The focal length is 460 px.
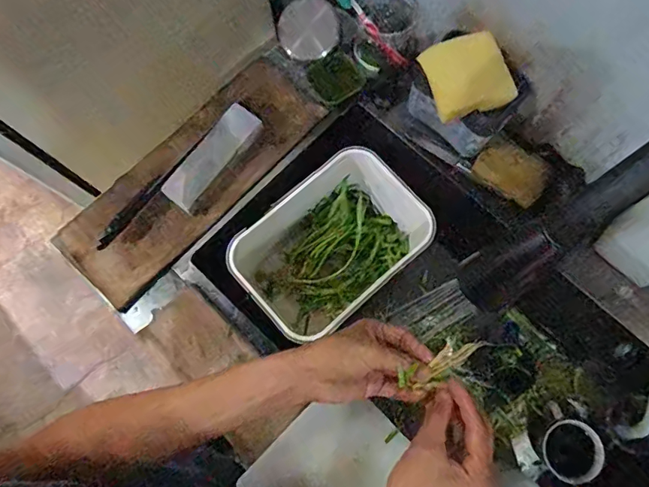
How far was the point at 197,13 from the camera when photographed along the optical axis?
81.6cm

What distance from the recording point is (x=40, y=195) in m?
1.788

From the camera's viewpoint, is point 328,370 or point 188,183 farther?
point 188,183

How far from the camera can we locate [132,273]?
0.651 metres

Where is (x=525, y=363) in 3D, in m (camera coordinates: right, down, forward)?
(0.338, 0.201, 0.773)

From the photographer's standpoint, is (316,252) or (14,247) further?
(14,247)

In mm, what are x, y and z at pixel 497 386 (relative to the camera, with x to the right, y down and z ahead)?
(300, 248, 797)

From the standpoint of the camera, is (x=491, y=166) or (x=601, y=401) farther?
(x=601, y=401)

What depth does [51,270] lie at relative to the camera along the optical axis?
154.1cm

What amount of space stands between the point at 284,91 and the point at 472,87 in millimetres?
284

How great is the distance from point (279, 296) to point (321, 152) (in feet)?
0.898

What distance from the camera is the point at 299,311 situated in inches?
32.60

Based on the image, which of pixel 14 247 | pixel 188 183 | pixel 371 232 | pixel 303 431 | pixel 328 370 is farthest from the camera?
pixel 14 247

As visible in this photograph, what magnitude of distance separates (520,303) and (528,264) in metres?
0.072

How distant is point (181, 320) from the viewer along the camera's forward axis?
0.649 m

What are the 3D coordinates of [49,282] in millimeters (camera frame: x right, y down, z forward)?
(-912, 128, 1547)

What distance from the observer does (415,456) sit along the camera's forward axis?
0.421m

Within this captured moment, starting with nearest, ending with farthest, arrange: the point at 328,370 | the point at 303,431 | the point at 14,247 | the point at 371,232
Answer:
the point at 328,370 → the point at 303,431 → the point at 371,232 → the point at 14,247

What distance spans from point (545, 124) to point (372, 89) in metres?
0.247

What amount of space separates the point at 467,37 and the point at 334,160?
0.243 meters

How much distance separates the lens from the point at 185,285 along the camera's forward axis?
65.3 centimetres

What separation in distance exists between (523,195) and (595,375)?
12.59 inches

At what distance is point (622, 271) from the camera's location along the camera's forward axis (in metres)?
0.633
